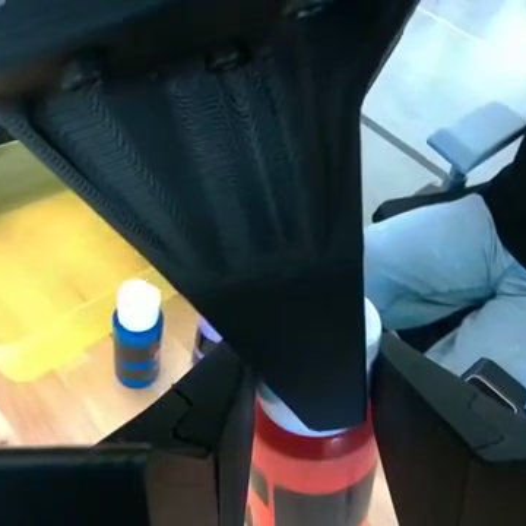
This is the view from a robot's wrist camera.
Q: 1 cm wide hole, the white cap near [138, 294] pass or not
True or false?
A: false
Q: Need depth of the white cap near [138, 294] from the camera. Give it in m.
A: 0.30 m
